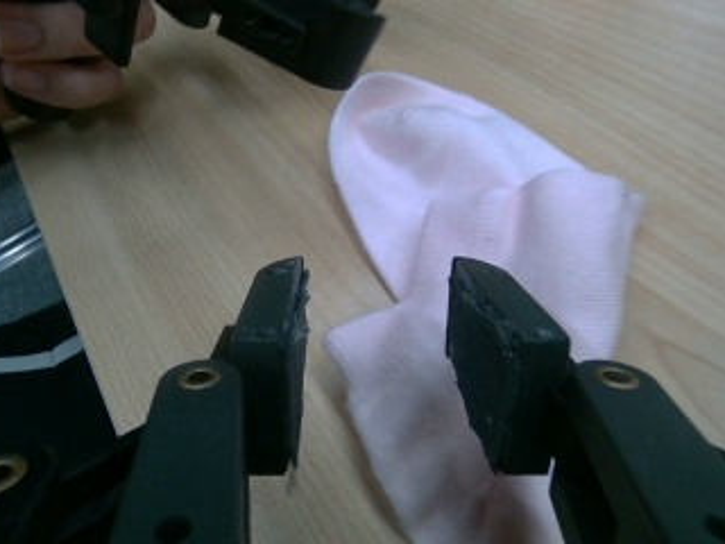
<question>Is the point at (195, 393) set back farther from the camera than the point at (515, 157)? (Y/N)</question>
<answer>N.</answer>
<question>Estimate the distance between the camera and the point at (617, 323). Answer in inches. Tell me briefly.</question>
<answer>It's about 5.1 in away.</answer>
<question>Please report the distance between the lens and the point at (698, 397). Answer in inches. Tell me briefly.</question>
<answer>Looks like 4.7 in.</answer>
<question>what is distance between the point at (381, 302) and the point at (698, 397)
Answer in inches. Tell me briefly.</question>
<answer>Around 3.2 in, point to point.</answer>
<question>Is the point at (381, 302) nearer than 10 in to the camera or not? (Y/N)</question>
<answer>Y.</answer>
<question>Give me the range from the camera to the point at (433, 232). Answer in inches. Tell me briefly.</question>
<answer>Close to 6.0 in.</answer>
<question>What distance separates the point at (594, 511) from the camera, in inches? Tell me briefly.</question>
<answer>Looks like 2.6 in.</answer>
